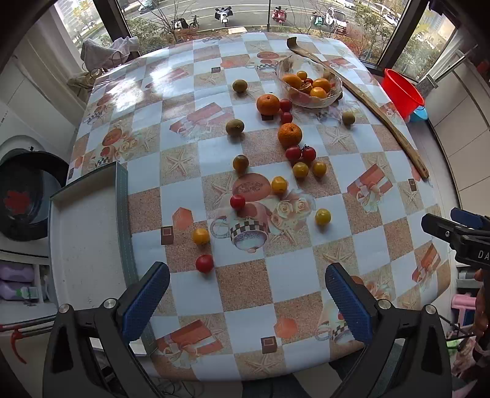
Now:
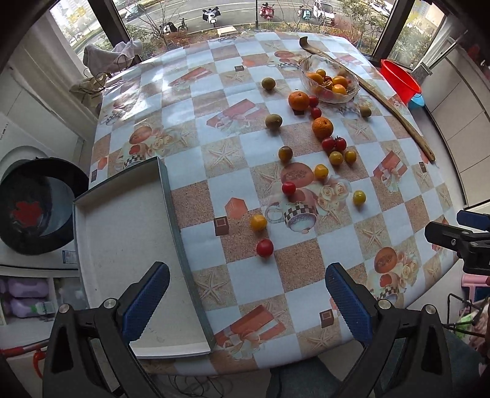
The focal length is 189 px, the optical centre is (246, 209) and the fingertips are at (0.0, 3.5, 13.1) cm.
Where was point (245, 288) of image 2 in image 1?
[185, 300]
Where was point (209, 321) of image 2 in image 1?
[151, 326]
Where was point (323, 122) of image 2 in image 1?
[289, 128]
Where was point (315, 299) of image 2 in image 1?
[257, 323]
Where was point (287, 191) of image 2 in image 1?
[235, 205]
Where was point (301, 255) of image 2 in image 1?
[245, 275]
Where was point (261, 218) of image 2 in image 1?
[202, 232]
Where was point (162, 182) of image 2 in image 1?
[117, 188]
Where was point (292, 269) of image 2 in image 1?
[234, 289]
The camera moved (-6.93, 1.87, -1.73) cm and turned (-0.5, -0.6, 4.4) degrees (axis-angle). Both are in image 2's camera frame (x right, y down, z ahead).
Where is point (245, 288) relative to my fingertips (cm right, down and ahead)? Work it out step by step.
In image 1: (185, 300)
Lens distortion: too large to triangulate
Depth by eye ≈ 24.3 cm
Right of the camera ≈ -0.2 cm
Down from the camera ≈ 10.8 cm
Offset = (right, down, depth) - fingertips = (-0.2, 10.8, 24.3) - (0.0, 3.5, 13.1) = (-0.2, 7.3, 11.2) cm
Between the fingers? no
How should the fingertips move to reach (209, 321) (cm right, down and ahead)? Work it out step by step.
In image 1: (151, 326)
Lens distortion: too large to triangulate
Depth by eye ≈ 23.2 cm
Right of the camera ≈ -5.3 cm
Down from the camera ≈ 16.1 cm
Offset = (right, down, depth) - fingertips = (-5.3, 16.1, 23.2) - (0.0, 3.5, 13.1) = (-5.3, 12.6, 10.1) cm
Between the fingers? no
